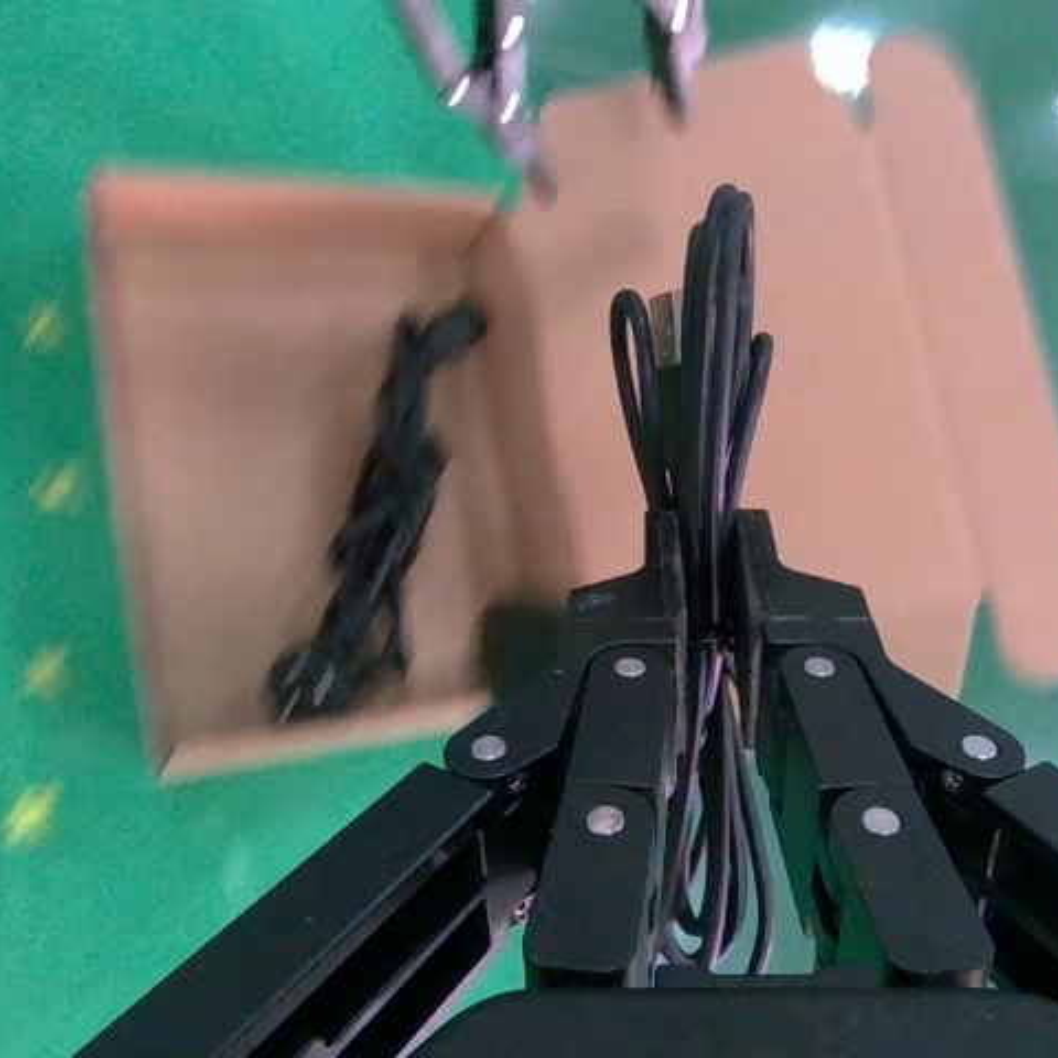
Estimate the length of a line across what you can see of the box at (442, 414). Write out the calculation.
Actual size ≈ 41.1 cm
Opposite edges: (109, 452), (1039, 348)
Apparent size = √((1039 - 109)² + (452 - 348)²) = 936 px
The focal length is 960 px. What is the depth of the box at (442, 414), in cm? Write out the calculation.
Depth = focal length × actual size / apparent size = 960 × 41.1 / 936 = 42.2 cm
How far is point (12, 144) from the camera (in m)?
0.418
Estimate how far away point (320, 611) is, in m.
0.442
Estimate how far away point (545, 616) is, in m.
0.492
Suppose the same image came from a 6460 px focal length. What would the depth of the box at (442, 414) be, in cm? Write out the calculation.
Depth = focal length × actual size / apparent size = 6460 × 41.1 / 936 = 283.7 cm
